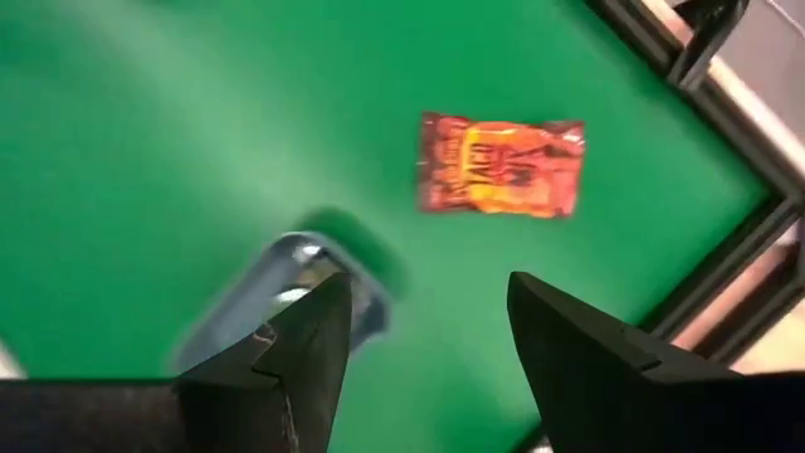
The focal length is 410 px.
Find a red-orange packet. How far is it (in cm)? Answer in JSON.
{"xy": [499, 164], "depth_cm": 31.8}
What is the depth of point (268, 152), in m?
0.32
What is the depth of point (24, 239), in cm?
33.0
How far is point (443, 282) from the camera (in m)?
0.34
